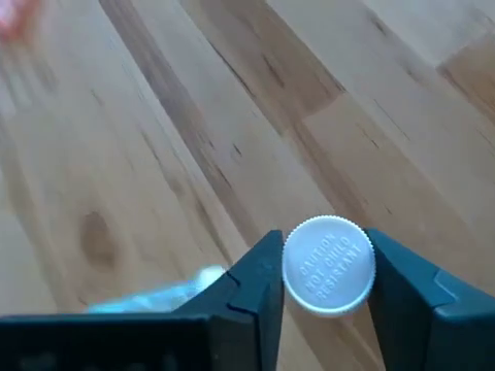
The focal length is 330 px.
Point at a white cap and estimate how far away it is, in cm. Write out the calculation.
Pixel: (329, 261)
Endpoints: (328, 215), (328, 315)
Span in the image = 315 - 215 = 100 px
Real span ~ 2.6 cm
Distance from the camera = focal length * real span / span in the image = 330 * 2.6 / 100 = 8.6 cm
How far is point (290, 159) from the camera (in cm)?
17.3
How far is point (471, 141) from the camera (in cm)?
16.4
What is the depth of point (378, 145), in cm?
17.0
